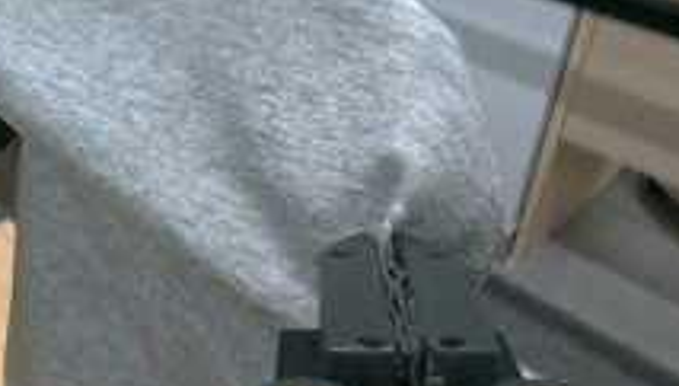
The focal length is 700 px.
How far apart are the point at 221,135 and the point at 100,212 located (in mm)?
39

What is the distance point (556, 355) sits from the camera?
1333 millimetres

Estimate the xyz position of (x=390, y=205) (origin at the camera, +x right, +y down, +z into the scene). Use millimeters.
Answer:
(10, 3, 131)

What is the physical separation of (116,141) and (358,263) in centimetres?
7.6

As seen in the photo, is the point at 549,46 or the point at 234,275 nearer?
the point at 234,275

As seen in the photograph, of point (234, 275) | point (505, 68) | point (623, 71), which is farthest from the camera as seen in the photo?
point (505, 68)

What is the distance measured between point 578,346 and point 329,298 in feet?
4.544

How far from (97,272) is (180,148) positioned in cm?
4.3

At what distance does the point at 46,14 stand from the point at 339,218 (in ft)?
0.314

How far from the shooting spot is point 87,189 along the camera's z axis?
161mm

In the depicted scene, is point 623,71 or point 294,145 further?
point 623,71

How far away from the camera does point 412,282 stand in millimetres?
96

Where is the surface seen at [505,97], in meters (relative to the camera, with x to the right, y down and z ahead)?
(0.334, -0.190, 1.424)

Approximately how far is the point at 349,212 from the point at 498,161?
1400 mm

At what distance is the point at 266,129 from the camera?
0.480 feet

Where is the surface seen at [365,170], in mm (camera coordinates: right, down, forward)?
(5, -4, 134)

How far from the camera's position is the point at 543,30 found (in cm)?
131.7

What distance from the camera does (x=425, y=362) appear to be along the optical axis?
0.265 feet

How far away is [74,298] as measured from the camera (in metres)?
0.174

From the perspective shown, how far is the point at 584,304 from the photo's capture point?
1.464 meters

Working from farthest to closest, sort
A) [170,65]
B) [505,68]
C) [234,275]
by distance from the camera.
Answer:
1. [505,68]
2. [170,65]
3. [234,275]

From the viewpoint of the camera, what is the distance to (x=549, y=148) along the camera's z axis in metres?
1.418
